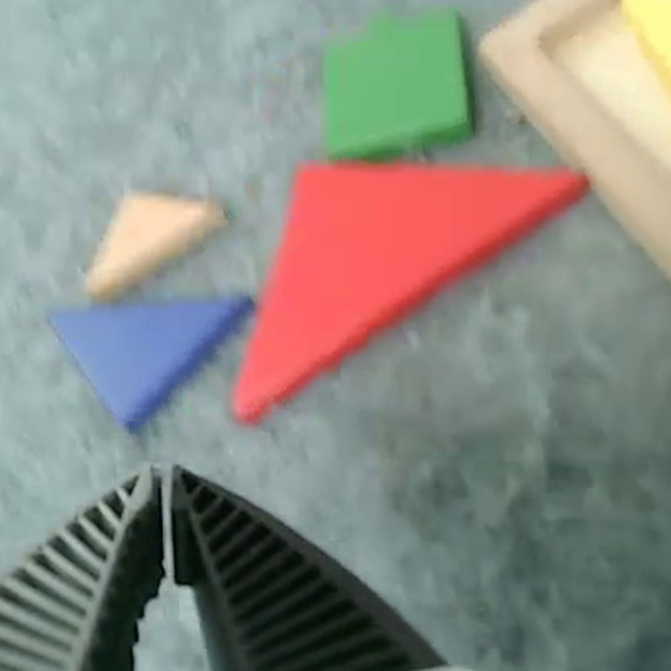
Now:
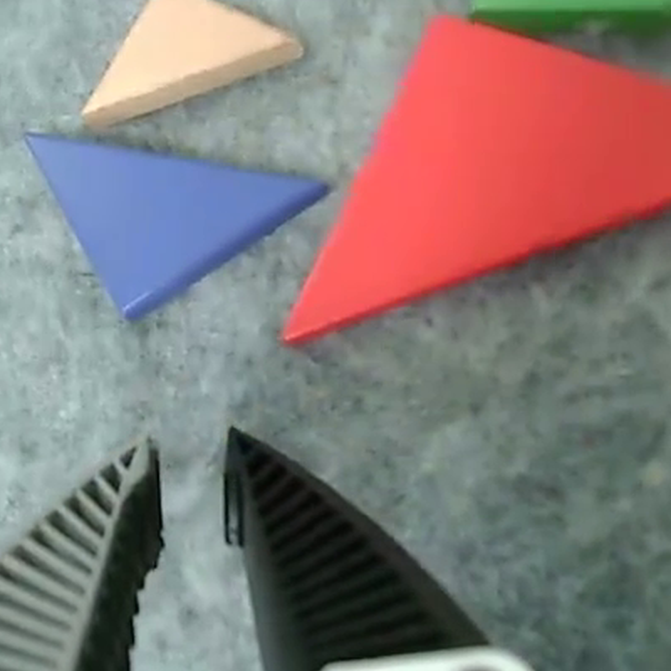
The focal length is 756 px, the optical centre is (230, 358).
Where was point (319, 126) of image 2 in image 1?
[245, 262]
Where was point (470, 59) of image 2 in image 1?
[327, 189]
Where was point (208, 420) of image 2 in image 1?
hidden
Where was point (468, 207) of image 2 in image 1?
[342, 287]
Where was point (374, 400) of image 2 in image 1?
[312, 450]
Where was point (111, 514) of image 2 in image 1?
on the gripper
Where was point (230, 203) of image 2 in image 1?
[184, 328]
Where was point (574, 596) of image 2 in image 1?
[489, 572]
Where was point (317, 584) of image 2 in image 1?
on the gripper
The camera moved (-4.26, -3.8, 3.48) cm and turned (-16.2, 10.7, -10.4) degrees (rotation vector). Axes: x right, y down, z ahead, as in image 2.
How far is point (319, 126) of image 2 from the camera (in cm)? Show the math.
Same point in image 1: (245, 262)
Lens distortion: small
Corrected for the turn = (245, 262) rotated by (16.2, -10.7, 10.4) degrees = (138, 19)
Parallax in x = 138 - 319 = -181 px
Pixels from centre = 138 - 230 = -92 px
Depth = (focal length * move right - pixels from centre * move ahead) / parallax = (756 * (-4.26) - (-92) * 3.48) / (-181) = (-3220.56 - (-320.16)) / (-181) = -2900.4 / (-181) = 16.0 cm
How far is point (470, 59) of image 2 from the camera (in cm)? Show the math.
Same point in image 1: (327, 189)
Lens distortion: small
Corrected for the turn = (327, 189) rotated by (16.2, -10.7, 10.4) degrees = (240, -43)
Parallax in x = 240 - 470 = -230 px
Pixels from centre = 240 - 230 = 10 px
Depth = (focal length * move right - pixels from centre * move ahead) / parallax = (756 * (-4.26) - 10 * 3.48) / (-230) = (-3220.56 - 34.8) / (-230) = -3255.36 / (-230) = 14.2 cm
